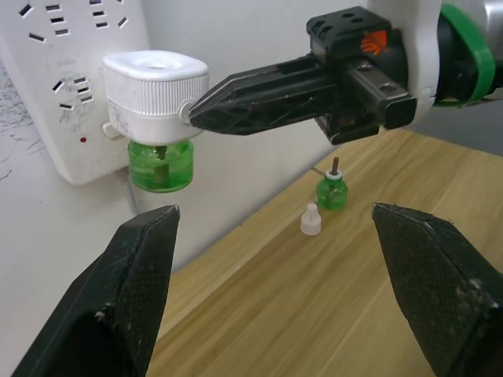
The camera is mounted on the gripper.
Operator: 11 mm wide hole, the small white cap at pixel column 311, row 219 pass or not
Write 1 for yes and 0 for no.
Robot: 0
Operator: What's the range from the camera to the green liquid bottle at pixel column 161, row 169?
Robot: about 196 mm
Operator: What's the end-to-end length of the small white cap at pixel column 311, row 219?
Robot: about 43 mm
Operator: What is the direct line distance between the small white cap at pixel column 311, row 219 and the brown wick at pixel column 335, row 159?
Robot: about 97 mm
